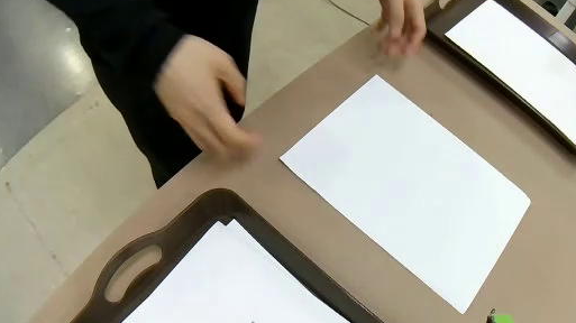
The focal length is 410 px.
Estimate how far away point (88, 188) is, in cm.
129.9
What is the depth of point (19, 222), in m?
1.177
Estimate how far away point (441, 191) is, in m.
0.528
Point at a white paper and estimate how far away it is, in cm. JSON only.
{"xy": [386, 165], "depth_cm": 52.6}
